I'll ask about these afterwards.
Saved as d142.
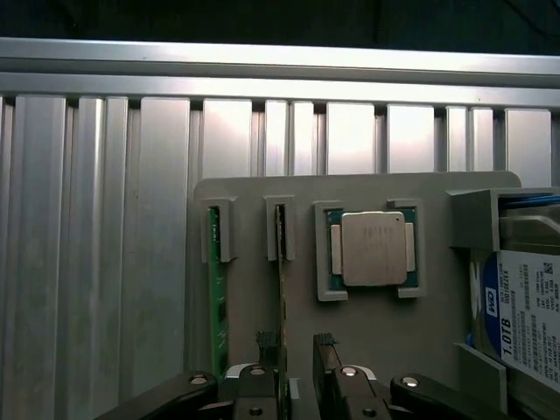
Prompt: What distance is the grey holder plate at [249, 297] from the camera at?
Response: 21.0 centimetres

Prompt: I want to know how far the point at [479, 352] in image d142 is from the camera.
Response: 19.8 centimetres

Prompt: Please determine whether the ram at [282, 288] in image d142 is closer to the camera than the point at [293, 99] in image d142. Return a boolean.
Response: true

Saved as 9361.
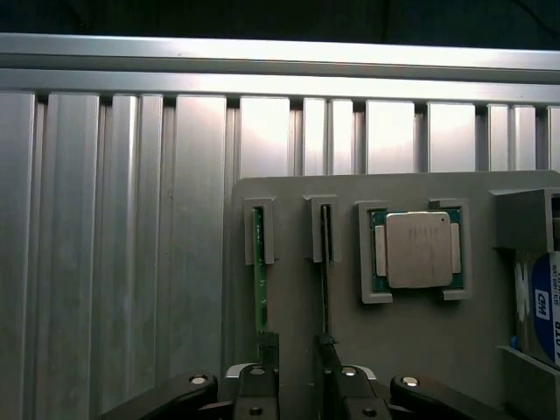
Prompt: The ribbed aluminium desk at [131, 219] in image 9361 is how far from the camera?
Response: 21.6 centimetres

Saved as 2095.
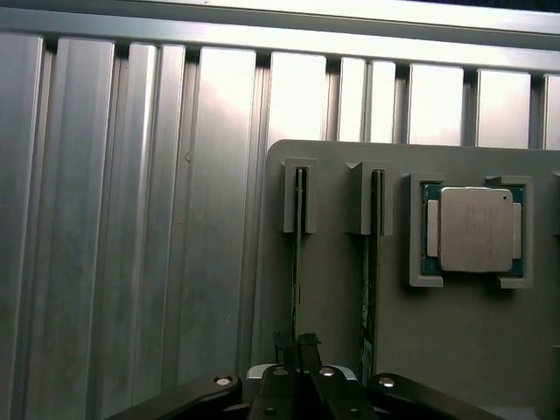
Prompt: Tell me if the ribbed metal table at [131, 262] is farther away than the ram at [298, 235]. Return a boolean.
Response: true

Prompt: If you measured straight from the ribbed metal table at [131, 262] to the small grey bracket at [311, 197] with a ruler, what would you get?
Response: 10.6 centimetres

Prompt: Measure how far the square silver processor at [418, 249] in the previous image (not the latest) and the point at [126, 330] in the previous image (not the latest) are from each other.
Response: 18.1 centimetres

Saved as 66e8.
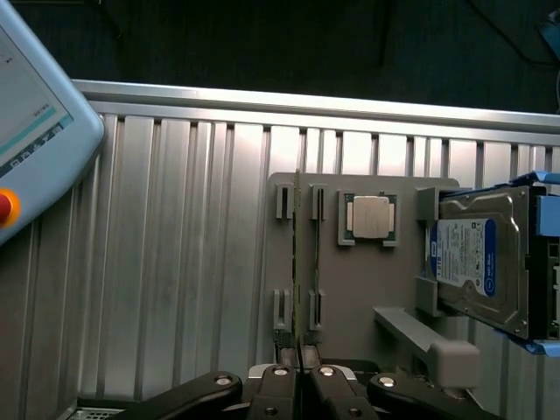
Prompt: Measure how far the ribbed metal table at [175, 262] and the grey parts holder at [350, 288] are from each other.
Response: 18.8 centimetres

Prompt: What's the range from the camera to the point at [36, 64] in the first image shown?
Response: 22.3 centimetres

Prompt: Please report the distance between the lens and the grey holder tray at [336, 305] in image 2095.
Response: 17.9 centimetres

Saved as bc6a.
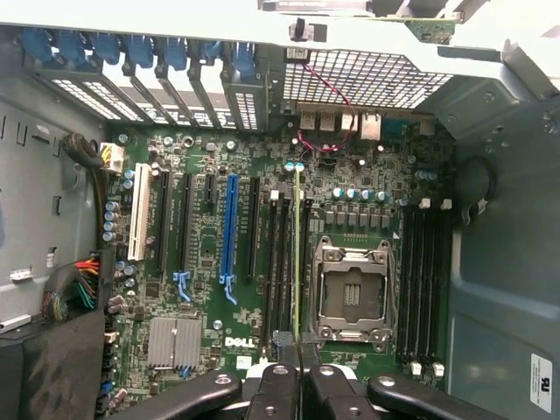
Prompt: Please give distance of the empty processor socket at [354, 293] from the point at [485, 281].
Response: 10.9 centimetres

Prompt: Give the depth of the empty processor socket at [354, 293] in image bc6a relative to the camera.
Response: 31.9 centimetres

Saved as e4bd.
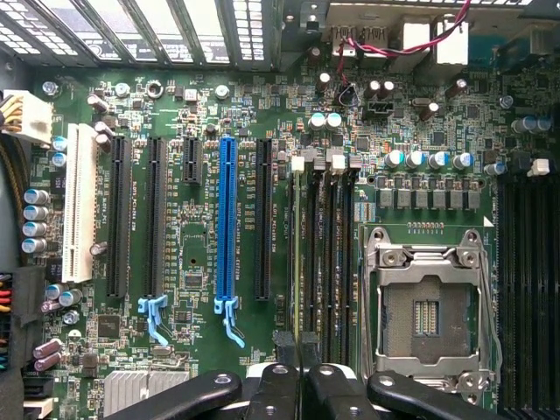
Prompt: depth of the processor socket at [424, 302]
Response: 20.0 centimetres

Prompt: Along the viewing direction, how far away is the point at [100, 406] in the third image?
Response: 18.4 centimetres

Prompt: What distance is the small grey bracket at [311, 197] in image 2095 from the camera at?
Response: 16.2 centimetres

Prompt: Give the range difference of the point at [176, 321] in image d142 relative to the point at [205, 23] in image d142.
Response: -87.7 centimetres

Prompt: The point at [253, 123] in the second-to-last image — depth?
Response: 29.6 centimetres

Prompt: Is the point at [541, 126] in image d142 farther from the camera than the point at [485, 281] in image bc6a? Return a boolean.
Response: false

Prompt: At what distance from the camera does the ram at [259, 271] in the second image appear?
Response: 18.5 centimetres

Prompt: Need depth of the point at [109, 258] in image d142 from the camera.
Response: 21.9 centimetres

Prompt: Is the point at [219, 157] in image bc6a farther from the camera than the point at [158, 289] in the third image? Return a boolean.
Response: true

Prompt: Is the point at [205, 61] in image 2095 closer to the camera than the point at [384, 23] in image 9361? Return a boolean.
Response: true

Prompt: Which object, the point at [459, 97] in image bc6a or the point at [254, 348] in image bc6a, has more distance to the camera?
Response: the point at [254, 348] in image bc6a

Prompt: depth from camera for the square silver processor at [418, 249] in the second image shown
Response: 19.3 centimetres

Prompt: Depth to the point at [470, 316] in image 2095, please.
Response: 18.0 centimetres

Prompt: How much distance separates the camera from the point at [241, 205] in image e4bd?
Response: 20.2 centimetres

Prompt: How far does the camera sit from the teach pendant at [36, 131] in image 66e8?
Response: 33.3 centimetres

